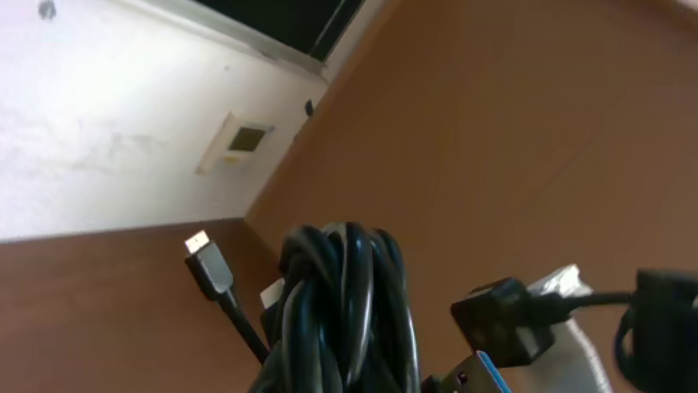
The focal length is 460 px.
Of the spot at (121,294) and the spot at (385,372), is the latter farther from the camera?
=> No
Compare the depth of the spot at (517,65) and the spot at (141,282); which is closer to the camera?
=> In the depth comparison of the spot at (517,65) and the spot at (141,282), the closer one is the spot at (141,282).
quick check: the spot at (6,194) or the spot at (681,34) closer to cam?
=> Between the spot at (6,194) and the spot at (681,34), the one that comes first in depth is the spot at (6,194).
